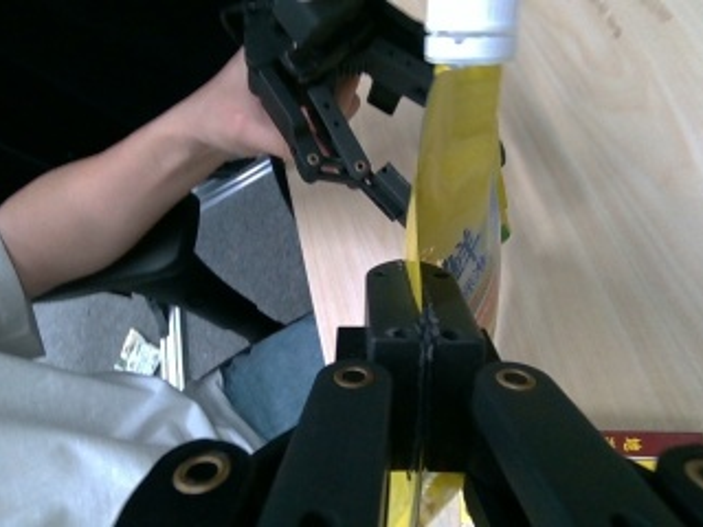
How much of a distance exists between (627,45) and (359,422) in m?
0.332

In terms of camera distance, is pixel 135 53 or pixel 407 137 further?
pixel 135 53

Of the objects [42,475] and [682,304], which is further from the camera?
[42,475]

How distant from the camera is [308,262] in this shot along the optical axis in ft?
1.238

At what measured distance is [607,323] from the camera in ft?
0.852

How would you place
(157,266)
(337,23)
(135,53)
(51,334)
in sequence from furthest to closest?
1. (51,334)
2. (135,53)
3. (157,266)
4. (337,23)

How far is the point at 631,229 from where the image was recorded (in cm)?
26.7

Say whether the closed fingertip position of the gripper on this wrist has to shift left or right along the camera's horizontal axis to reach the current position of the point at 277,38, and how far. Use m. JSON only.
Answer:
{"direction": "left", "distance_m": 0.045}

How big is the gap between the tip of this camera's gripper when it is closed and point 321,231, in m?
0.271

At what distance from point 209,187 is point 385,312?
1.451 meters

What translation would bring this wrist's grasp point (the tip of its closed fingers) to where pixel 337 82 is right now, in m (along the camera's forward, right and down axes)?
(0.140, -0.018, -0.102)

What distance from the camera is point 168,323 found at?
4.609 ft

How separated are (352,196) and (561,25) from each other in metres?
0.188

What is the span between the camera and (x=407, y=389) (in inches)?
3.17

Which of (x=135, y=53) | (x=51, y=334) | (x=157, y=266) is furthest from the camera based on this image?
(x=51, y=334)

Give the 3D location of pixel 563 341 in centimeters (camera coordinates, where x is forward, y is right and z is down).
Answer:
(26.8, 12.0, 4.4)

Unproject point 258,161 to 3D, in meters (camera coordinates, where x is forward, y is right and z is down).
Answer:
(1.380, -0.268, -0.294)

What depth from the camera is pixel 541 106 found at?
1.034 ft

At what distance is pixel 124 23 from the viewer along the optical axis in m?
1.020

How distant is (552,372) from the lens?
267 millimetres

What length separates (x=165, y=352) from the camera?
1.379m

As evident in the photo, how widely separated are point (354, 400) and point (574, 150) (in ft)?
0.925

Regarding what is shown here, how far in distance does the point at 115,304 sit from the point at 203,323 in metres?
0.420

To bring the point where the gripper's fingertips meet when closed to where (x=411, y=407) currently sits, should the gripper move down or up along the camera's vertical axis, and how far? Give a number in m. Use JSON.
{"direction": "down", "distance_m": 0.018}

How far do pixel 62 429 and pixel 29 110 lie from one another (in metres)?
0.958

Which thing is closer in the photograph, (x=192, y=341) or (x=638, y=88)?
(x=638, y=88)

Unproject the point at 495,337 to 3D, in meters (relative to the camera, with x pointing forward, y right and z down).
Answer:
(0.288, 0.087, 0.045)
